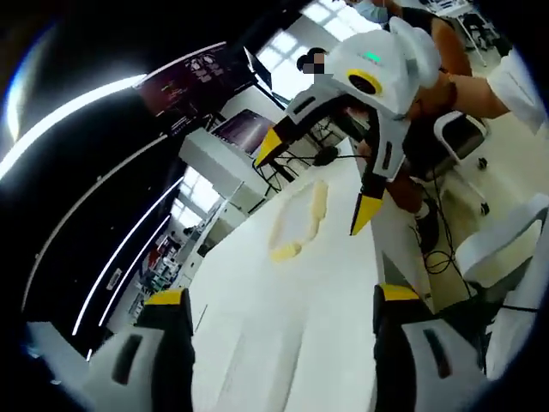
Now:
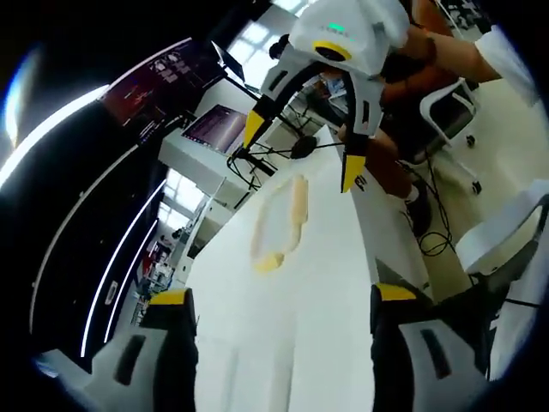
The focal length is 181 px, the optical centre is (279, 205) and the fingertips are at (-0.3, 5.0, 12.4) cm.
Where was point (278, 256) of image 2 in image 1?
[295, 245]
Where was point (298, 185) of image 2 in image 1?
[319, 188]
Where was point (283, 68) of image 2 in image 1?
[312, 94]
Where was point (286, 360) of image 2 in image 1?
[292, 344]
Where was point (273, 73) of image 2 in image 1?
[301, 97]
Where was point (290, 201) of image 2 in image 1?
[310, 200]
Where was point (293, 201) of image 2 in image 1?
[313, 200]
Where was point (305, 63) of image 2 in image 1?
[334, 93]
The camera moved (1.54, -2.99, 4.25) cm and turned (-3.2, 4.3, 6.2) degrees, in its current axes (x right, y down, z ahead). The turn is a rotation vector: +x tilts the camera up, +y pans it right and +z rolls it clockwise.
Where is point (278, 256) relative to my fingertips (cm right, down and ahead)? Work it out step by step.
Match in image 1: (295, 245)
Lens distortion: small
Without the rotation = (295, 245) rotated by (3.2, -4.3, -6.2) degrees = (285, 233)
Disparity in y = 233 - 256 = -23 px
Pixels from centre = 233 - 205 = 28 px
Depth = (focal length * move down - pixels from centre * move ahead) / disparity = (181 * (-2.99) - 28 * 4.25) / (-23) = (-541.19 - 119) / (-23) = -660.19 / (-23) = 28.7 cm
Right of the camera = (x - centre x) * depth / focal length = (278 - 279) * 28.7 / 181 = -0.2 cm
Down from the camera = (y - centre y) * depth / focal length = (256 - 205) * 28.7 / 181 = 8.1 cm
Offset = (right, down, depth) - fingertips = (-0.2, 8.1, 28.7) - (-0.3, 5.0, 12.4) = (0.1, 3.1, 16.3) cm
Between the fingers? no
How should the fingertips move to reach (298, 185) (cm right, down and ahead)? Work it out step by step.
Match in image 1: (319, 188)
Lens distortion: too large to triangulate
Depth by eye: about 36.6 cm
Right of the camera: about 4.0 cm
Down from the camera: about -4.0 cm
Offset = (right, down, depth) - fingertips = (4.0, -4.0, 36.6) - (-0.3, 5.0, 12.4) = (4.3, -9.0, 24.2) cm
Between the fingers? no
